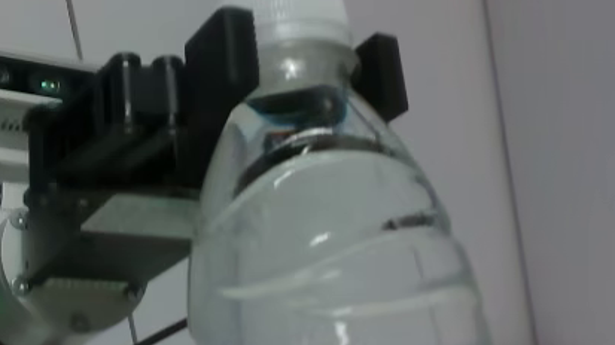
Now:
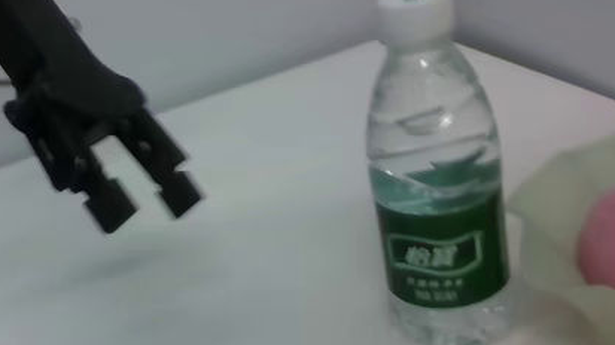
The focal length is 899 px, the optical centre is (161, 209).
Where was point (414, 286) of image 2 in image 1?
out of view
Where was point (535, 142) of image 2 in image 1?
out of view
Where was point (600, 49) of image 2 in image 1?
out of view
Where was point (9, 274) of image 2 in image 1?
out of view
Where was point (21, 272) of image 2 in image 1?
out of view
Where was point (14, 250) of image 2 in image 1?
out of view
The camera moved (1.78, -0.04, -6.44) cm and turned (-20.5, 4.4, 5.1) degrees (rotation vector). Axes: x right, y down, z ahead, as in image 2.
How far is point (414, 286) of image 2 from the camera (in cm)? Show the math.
Same point in image 1: out of view, so can't triangulate
Depth by eye: about 43.3 cm
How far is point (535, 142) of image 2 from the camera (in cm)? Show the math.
Same point in image 1: out of view, so can't triangulate
Depth by eye: about 62.5 cm
